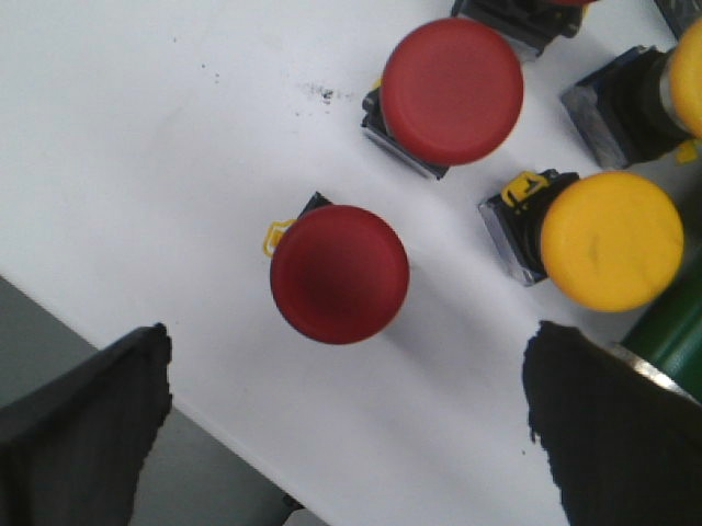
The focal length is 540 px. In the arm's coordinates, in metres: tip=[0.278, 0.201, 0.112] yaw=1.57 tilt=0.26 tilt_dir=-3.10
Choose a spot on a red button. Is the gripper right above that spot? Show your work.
Red button: at (340, 274)
Where the gripper would land: (348, 349)
Offset right in the picture ≈ -0.003 m
Offset up in the picture ≈ 0.021 m
Picture right, in the arm's axes = (cos(yaw), sin(yaw)) = (cos(1.57), sin(1.57)) = (0.001, 1.000)
Picture up, in the arm's axes = (-sin(yaw), cos(yaw)) = (-1.000, 0.001)
Move = offset right × picture right + offset up × picture up = -0.003 × (0.001, 1.000) + 0.021 × (-1.000, 0.001) = (-0.021, -0.003) m
Target = tip + move = (0.278, 0.201) + (-0.021, -0.003) = (0.257, 0.198) m
Length of the move = √((-0.021)² + (-0.003)²) = 0.021 m
Lined up (within 0.02 m)? 0.021 ≥ 0.02, so no
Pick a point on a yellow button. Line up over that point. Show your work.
Yellow button: at (609, 239)
Where the gripper would land: (348, 349)
Offset right in the picture ≈ 0.069 m
Offset up in the picture ≈ 0.033 m
Picture right, in the arm's axes = (cos(yaw), sin(yaw)) = (cos(1.57), sin(1.57)) = (0.001, 1.000)
Picture up, in the arm's axes = (-sin(yaw), cos(yaw)) = (-1.000, 0.001)
Move = offset right × picture right + offset up × picture up = 0.069 × (0.001, 1.000) + 0.033 × (-1.000, 0.001) = (-0.033, 0.069) m
Target = tip + move = (0.278, 0.201) + (-0.033, 0.069) = (0.245, 0.270) m
Length of the move = √((-0.033)² + 0.069²) = 0.076 m
Lined up before the move (within 0.02 m)? 0.076 ≥ 0.02, so no
